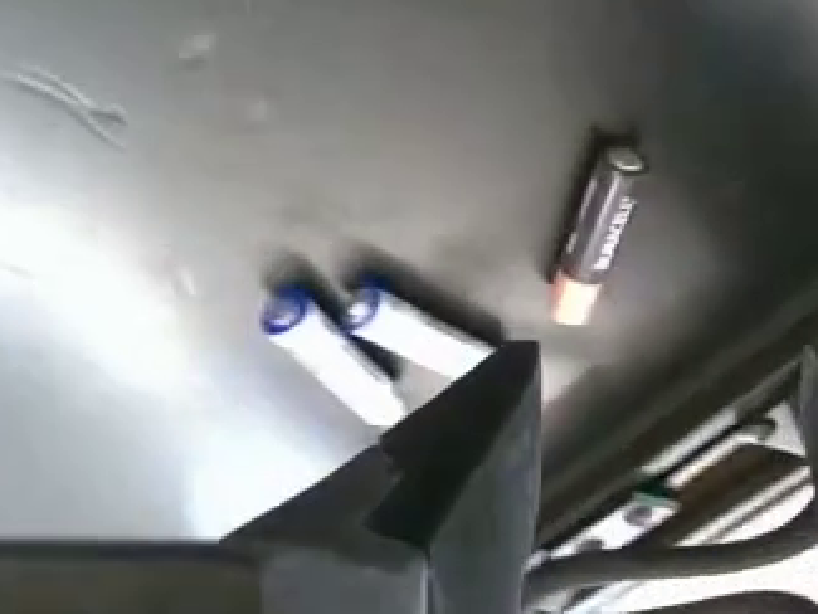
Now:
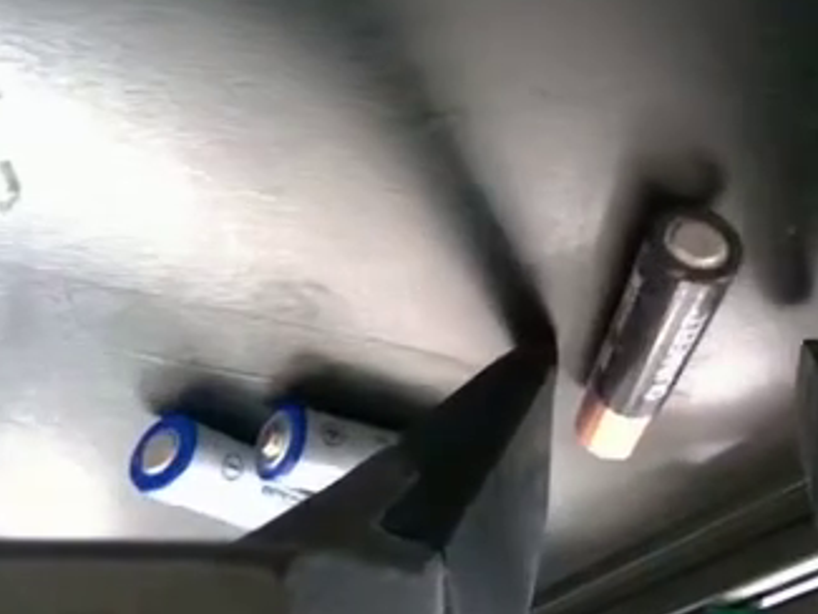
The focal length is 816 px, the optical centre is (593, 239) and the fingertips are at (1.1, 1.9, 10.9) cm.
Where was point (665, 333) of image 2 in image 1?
[606, 213]
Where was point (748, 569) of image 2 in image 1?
[658, 443]
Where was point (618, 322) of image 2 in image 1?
[580, 217]
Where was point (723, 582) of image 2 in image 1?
[640, 456]
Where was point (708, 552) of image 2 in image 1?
[632, 439]
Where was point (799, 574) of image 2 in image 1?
[695, 446]
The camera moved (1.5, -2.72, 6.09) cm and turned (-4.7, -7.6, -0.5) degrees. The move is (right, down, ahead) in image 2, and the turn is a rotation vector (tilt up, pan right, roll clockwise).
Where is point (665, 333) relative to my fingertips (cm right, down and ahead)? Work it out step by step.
Match in image 1: (606, 213)
Lens distortion: small
Corrected for the turn = (606, 213) rotated by (4.7, 7.6, 0.5) degrees = (716, 146)
Parallax in y = 146 − 333 = -187 px
Pixels from centre = 146 − 239 = -93 px
Depth = (focal length × move down − pixels from centre × move ahead) / parallax = (816 × (-2.72) − (-93) × 6.09) / (-187) = (-2219.52 − (-566.37)) / (-187) = -1653.15 / (-187) = 8.8 cm
Right of the camera = (x − centre x) × depth / focal length = (665 − 593) × 8.8 / 816 = 0.8 cm
Down from the camera = (y − centre y) × depth / focal length = (333 − 239) × 8.8 / 816 = 1.0 cm
Offset = (right, down, depth) − fingertips = (0.8, 1.0, 8.8) − (1.1, 1.9, 10.9) = (-0.3, -0.9, -2.1) cm
Between the fingers? maybe
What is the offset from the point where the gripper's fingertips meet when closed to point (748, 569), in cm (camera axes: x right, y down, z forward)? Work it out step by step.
Match in image 1: (658, 443)
Lens distortion: small
Corrected for the turn = (658, 443) rotated by (4.7, 7.6, 0.5) degrees = (765, 377)
Parallax in y = 377 − 569 = -192 px
Pixels from centre = 377 − 239 = 138 px
Depth = (focal length × move down − pixels from centre × move ahead) / parallax = (816 × (-2.72) − 138 × 6.09) / (-192) = (-2219.52 − 840.42) / (-192) = -3059.94 / (-192) = 15.9 cm
Right of the camera = (x − centre x) × depth / focal length = (748 − 593) × 15.9 / 816 = 3.0 cm
Down from the camera = (y − centre y) × depth / focal length = (569 − 239) × 15.9 / 816 = 6.4 cm
Offset = (right, down, depth) − fingertips = (3.0, 6.4, 15.9) − (1.1, 1.9, 10.9) = (1.9, 4.5, 5.0) cm
Between the fingers? no
